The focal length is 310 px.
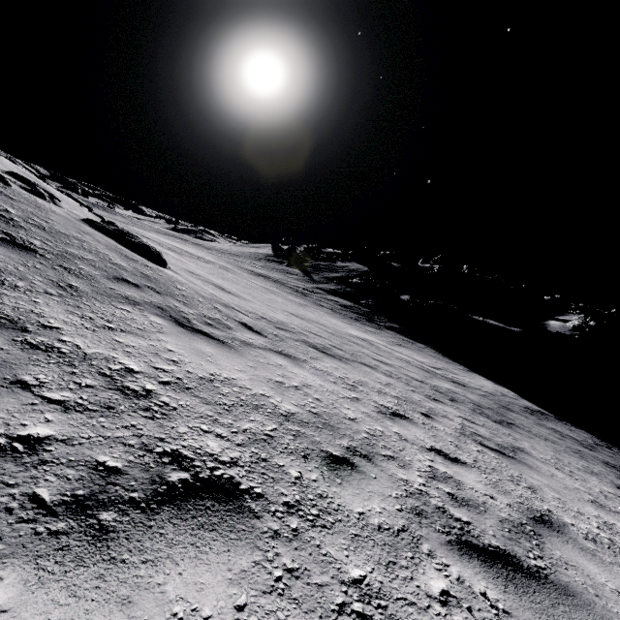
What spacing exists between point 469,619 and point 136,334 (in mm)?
3449

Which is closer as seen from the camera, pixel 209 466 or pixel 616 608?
pixel 209 466

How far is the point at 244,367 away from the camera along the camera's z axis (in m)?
3.88

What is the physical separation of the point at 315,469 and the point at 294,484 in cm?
34

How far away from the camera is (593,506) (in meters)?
5.09

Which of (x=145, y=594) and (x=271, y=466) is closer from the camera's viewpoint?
(x=145, y=594)

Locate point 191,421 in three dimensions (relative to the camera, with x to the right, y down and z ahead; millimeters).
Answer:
(-862, 813, 2252)

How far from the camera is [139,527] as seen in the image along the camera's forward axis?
4.41 feet

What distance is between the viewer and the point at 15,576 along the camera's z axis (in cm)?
100

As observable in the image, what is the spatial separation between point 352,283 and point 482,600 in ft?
123

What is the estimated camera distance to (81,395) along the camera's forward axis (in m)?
1.97

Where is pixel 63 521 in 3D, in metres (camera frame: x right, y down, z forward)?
(-0.97, 0.83, 1.22)

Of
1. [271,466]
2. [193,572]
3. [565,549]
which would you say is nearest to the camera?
[193,572]

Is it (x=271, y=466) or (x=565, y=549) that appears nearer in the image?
(x=271, y=466)

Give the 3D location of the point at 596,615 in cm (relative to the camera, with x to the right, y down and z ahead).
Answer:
(206, 220, 223)

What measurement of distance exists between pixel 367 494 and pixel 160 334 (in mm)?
2766

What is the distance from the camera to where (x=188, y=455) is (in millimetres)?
1904

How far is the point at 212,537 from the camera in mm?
1463

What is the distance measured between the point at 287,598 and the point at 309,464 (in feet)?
3.62

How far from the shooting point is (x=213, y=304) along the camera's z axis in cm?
643

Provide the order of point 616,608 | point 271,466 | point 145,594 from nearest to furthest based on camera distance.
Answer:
1. point 145,594
2. point 271,466
3. point 616,608

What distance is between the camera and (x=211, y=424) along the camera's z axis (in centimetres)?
234

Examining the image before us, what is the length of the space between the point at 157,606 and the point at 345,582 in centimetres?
91
